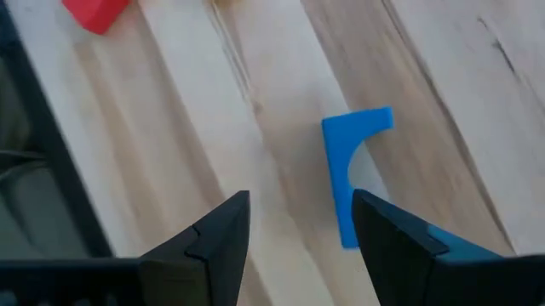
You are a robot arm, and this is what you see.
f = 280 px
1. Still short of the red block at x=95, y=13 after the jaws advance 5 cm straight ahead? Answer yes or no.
yes
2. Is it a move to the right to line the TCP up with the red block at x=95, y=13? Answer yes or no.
no
